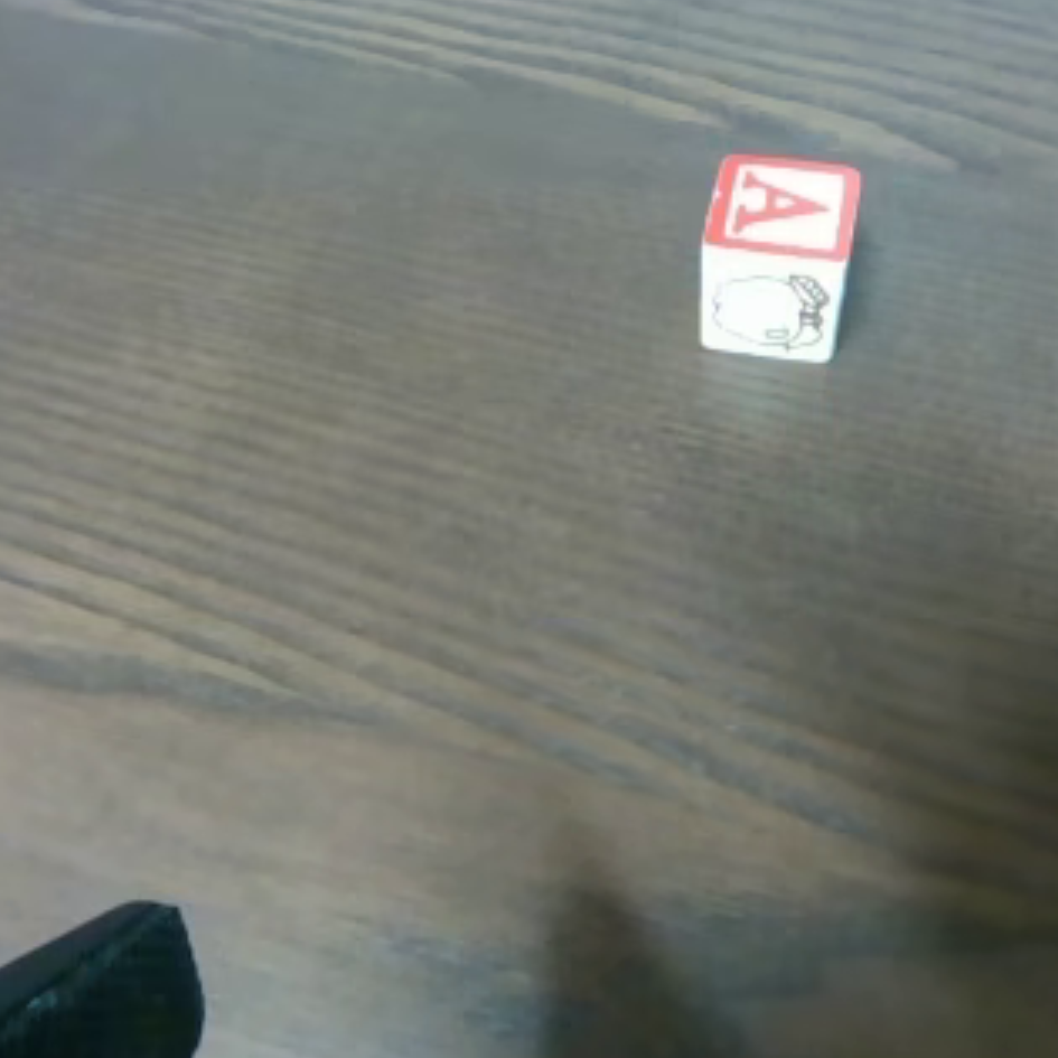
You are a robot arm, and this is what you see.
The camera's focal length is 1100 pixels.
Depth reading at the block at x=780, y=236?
About 224 mm.
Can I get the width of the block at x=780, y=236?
About 30 mm.
